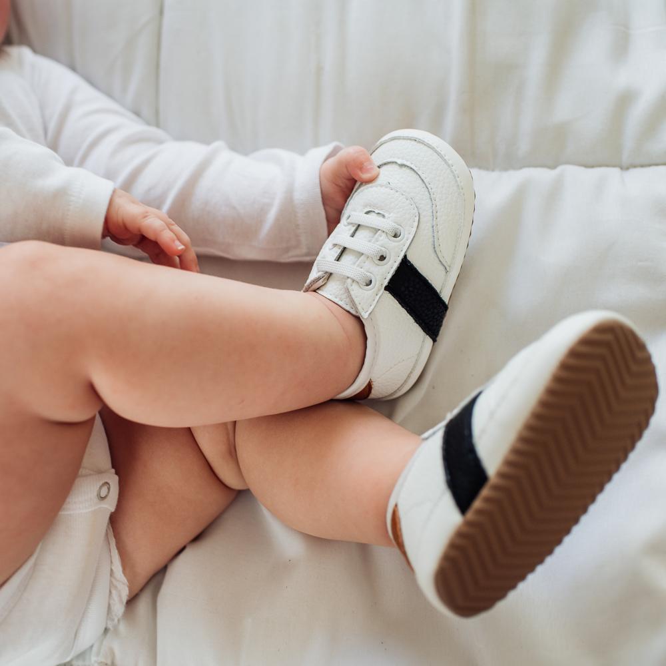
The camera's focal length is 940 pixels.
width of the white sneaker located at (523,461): 5.4 centimeters
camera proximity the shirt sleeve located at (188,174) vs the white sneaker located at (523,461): The white sneaker
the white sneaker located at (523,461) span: 11.1 centimeters
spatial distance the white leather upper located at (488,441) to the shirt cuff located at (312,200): 17.0 centimeters
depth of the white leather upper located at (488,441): 31.8 centimeters
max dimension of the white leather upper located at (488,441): 10.4 centimeters
